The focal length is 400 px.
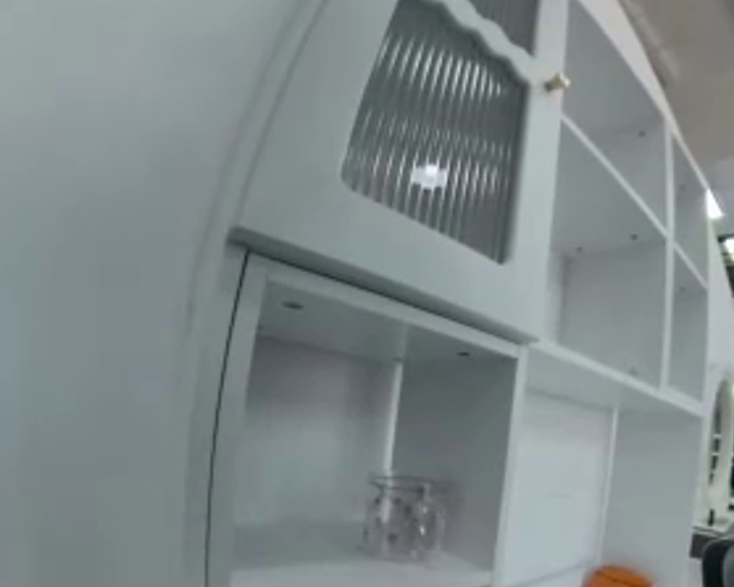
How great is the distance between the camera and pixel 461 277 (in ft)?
1.129

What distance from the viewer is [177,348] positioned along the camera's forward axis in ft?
0.847

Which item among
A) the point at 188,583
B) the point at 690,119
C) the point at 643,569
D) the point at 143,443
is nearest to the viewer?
the point at 188,583

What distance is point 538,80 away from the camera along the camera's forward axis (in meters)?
0.455

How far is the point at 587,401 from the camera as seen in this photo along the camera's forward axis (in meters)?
0.766

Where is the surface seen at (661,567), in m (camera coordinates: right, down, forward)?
(0.683, 0.631, 0.614)

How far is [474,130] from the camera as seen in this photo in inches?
15.49

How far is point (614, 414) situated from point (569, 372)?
0.567m

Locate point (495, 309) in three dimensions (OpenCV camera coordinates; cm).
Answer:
(11.7, 1.1, 35.8)

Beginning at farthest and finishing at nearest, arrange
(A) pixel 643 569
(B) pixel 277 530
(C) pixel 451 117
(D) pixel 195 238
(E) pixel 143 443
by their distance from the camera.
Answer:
(A) pixel 643 569, (B) pixel 277 530, (C) pixel 451 117, (D) pixel 195 238, (E) pixel 143 443

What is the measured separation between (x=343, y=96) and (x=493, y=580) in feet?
1.512

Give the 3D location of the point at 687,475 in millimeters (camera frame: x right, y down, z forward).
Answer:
(741, 394, 658)

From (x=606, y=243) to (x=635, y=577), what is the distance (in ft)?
2.632

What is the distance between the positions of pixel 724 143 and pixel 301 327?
15.622 feet

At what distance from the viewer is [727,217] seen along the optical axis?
10.756ft

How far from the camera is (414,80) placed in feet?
1.202

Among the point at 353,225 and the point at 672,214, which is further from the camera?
the point at 672,214

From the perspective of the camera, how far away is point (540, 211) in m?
0.414

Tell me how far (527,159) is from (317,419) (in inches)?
16.03

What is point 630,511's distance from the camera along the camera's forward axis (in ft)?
2.439

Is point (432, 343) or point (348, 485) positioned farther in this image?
point (348, 485)

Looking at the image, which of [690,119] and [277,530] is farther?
[690,119]

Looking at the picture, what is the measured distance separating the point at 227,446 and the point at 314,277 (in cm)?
12.9
